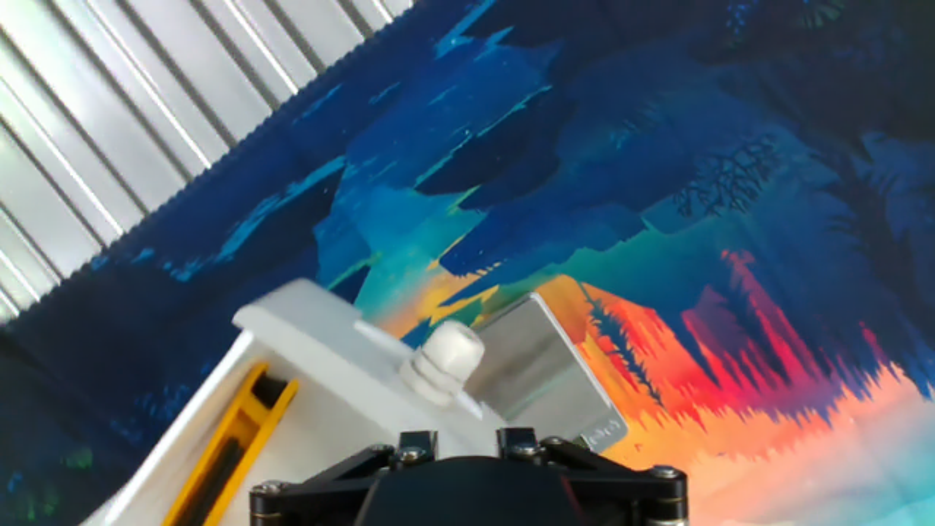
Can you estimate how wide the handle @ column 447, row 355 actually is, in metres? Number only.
0.023
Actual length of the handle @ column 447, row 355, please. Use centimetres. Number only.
3.6
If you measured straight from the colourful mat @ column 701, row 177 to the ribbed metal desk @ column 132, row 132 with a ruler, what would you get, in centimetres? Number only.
36.4
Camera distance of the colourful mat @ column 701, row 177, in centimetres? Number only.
42.0
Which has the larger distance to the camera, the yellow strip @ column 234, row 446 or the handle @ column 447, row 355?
yellow strip
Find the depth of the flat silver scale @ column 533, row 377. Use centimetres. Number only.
43.2
